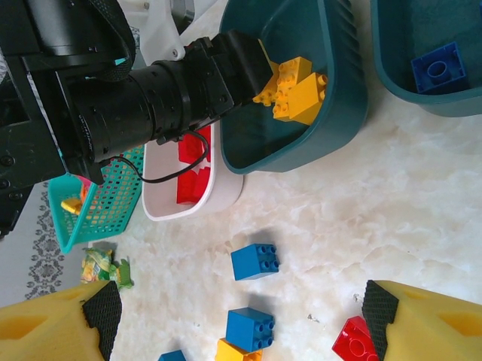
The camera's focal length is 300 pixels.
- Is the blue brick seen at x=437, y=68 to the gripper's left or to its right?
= right
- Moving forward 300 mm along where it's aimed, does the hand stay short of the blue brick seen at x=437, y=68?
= No.
